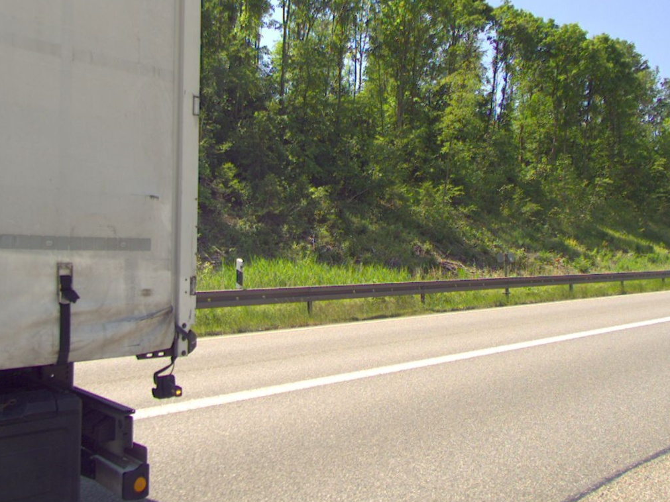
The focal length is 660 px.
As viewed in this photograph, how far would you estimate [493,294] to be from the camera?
63.4ft

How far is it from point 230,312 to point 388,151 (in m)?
45.8

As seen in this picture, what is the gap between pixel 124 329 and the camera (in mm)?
10698

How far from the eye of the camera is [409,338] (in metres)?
11.1

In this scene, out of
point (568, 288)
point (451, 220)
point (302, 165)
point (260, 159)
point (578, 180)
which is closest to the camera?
point (568, 288)

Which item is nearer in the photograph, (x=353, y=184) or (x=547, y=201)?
(x=353, y=184)

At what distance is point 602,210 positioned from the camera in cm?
7157

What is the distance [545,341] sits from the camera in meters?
11.0

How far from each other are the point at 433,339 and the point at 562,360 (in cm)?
236

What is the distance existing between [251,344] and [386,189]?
3897cm

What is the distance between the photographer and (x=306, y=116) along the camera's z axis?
49.5m

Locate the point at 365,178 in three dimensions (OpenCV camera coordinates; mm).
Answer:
(2218, -5295, 50270)

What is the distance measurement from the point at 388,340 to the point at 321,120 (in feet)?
149

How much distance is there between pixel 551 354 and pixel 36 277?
18033mm

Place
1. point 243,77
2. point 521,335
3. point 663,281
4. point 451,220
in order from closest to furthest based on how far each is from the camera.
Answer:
1. point 243,77
2. point 521,335
3. point 663,281
4. point 451,220

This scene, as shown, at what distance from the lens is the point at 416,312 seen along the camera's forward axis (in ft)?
51.0

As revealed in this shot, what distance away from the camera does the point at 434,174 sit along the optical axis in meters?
60.9

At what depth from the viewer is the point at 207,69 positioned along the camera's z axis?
9.89 feet

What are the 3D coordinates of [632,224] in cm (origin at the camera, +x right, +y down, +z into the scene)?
(3359, -292, 7919)

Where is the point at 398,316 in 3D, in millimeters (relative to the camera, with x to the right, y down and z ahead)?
(1349, 1377, 14506)

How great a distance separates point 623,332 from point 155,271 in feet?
60.5

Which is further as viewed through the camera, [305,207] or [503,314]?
[305,207]
